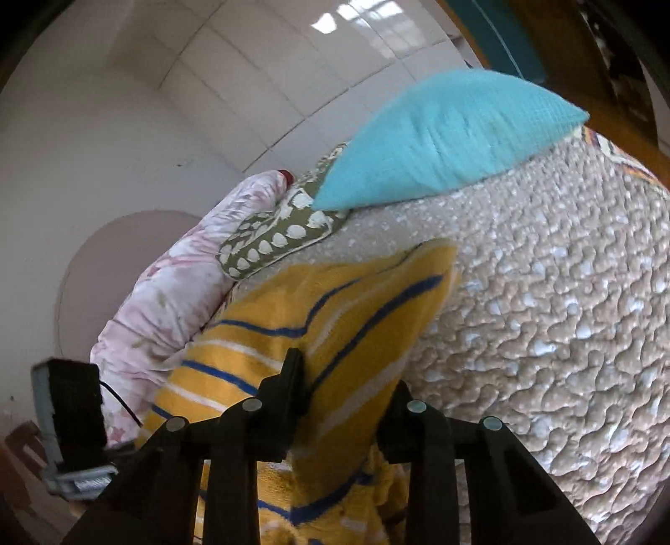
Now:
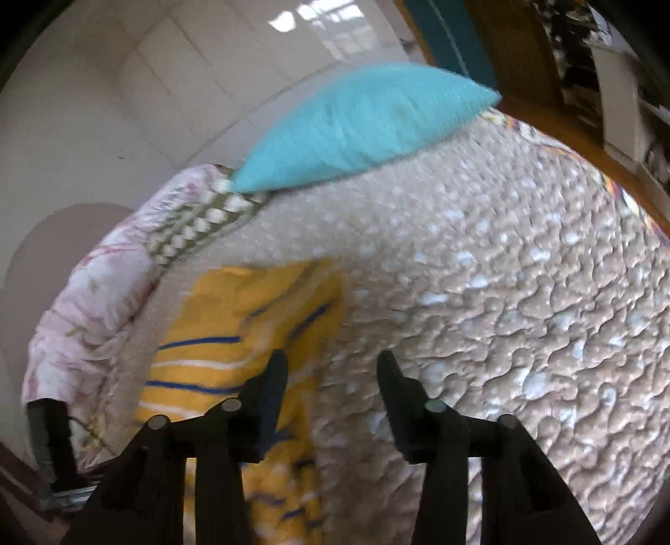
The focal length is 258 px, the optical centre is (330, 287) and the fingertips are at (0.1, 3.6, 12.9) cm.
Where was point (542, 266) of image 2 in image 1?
[636, 318]
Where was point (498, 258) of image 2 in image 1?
[600, 307]
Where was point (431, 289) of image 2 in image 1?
[542, 338]
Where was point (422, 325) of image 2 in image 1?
[534, 378]
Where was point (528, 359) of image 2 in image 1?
[618, 416]
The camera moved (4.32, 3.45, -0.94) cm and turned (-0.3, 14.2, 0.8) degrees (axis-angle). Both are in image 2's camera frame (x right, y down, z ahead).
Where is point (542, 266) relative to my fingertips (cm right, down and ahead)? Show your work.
In image 1: (636, 318)
Lens distortion: too large to triangulate
Depth by eye ≈ 14.1 cm
Right of the camera ≈ 15.5 cm
Down from the camera ≈ -1.6 cm
From the fingertips = (right, down, depth) - fingertips = (15.5, -1.6, 14.1) - (0.1, 3.6, 12.9) = (15.4, -5.2, 1.2) cm
Between the fingers? no
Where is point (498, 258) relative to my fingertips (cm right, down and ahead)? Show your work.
In image 1: (600, 307)
Lens distortion: too large to triangulate
Depth by eye ≈ 16.8 cm
Right of the camera ≈ 12.9 cm
Down from the camera ≈ -2.3 cm
From the fingertips = (right, down, depth) - fingertips = (12.9, -2.3, 16.8) - (0.1, 3.6, 12.9) = (12.8, -5.9, 3.9) cm
Between the fingers? no
